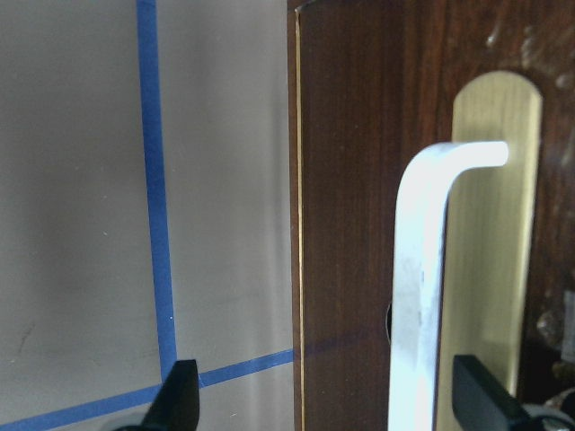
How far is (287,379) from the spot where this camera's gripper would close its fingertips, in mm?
148

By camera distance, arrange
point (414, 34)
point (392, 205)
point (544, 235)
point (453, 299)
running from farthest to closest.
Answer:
point (392, 205)
point (414, 34)
point (453, 299)
point (544, 235)

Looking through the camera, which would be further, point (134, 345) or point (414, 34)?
point (134, 345)

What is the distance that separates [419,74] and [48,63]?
0.172 m

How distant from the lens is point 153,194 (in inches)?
9.20

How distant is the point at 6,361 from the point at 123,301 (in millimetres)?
62

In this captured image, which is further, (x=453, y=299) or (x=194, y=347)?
(x=194, y=347)

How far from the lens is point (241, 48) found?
24.5 cm

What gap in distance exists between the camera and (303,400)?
0.285 meters

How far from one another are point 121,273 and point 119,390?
2.76 inches

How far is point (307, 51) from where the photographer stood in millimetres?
232

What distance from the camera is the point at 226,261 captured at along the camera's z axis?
0.261 m

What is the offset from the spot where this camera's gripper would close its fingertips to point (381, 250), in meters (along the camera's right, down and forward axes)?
(0.030, -0.042, 0.035)

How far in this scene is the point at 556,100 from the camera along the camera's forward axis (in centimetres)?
11.8

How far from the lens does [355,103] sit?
7.83 inches

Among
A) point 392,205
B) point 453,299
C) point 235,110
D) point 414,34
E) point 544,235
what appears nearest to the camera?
point 544,235

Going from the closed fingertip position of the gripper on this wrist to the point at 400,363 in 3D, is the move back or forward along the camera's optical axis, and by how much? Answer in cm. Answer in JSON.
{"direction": "back", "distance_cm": 3.0}

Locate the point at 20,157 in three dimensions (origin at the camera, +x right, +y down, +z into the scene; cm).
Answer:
(-13.1, -2.9, 20.2)

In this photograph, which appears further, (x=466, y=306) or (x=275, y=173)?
(x=275, y=173)

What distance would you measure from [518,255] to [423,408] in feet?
0.180

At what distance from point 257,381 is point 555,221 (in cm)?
22.2

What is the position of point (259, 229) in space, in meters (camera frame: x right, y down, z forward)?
(-0.020, 0.008, 0.268)

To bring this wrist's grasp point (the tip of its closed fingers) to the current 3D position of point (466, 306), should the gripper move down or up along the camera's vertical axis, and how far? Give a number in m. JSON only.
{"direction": "up", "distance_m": 0.028}

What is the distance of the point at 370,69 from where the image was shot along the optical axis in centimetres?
18.7

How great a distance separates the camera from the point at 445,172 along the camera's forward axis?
4.56 inches

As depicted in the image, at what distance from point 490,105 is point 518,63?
0.015 metres

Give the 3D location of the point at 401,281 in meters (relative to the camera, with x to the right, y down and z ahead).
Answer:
(0.034, 0.020, 0.127)
